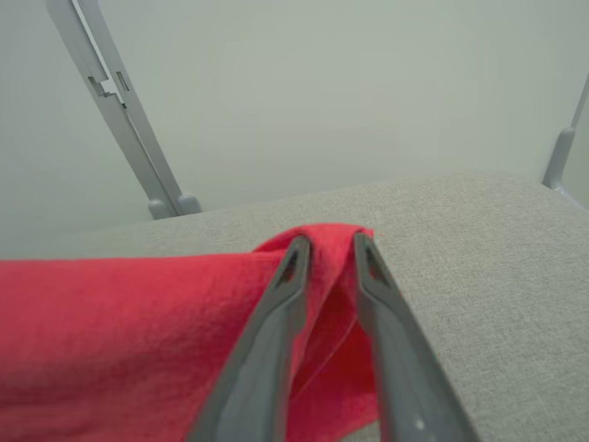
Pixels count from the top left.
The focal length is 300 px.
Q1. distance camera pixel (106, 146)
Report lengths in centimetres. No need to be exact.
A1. Roughly 64 centimetres.

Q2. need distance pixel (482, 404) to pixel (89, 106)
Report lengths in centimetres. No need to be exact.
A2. 73 centimetres or so.

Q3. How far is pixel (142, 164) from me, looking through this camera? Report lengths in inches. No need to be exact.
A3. The camera is 26 inches from pixel (142, 164).

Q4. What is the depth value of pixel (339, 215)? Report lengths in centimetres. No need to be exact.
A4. I'd say 33 centimetres.

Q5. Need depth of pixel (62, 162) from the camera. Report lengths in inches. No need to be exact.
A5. Roughly 26 inches from the viewpoint.

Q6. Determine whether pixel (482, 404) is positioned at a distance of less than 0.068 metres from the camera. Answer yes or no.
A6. No.

